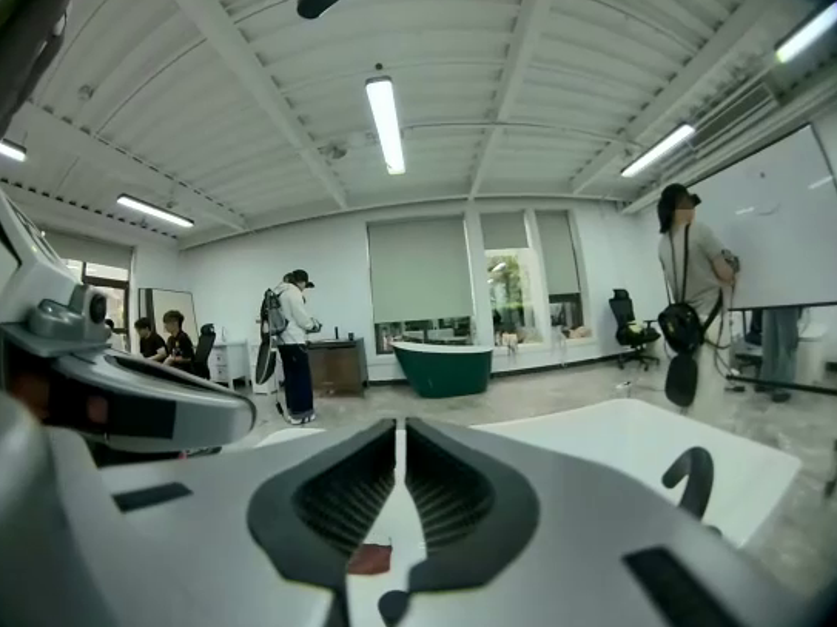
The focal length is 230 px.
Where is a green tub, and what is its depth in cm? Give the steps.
Position in the image: (436, 372)
Opposite edges: (403, 369), (489, 372)
Size in pixels = sqrt((489 - 403)^2 + (372 - 369)^2) = 86 px
True size: about 100.8 cm
Depth = focal length * true size / size in pixels = 230 * 100.8 / 86 = 269.6 cm
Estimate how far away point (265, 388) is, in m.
2.985
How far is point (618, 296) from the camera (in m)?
2.713
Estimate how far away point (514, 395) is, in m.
2.404
